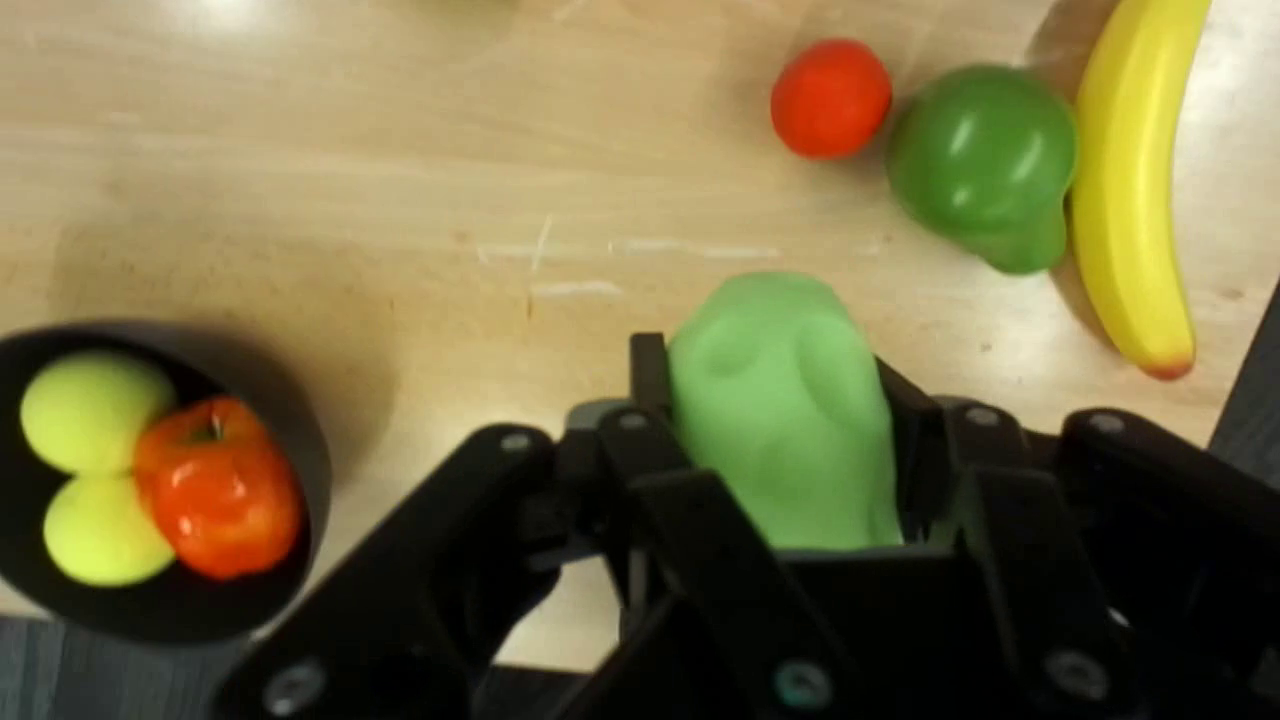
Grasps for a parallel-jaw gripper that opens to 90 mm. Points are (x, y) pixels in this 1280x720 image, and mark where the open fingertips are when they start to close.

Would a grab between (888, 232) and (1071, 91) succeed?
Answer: Yes

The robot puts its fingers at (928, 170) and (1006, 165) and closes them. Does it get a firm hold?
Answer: No

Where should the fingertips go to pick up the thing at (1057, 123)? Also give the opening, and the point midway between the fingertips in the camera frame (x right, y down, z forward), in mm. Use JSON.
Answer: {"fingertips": [[866, 219], [1082, 151]], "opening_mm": 83, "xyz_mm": [130, -70, 291]}

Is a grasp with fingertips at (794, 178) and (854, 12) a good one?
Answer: Yes

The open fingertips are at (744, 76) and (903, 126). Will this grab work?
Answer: No

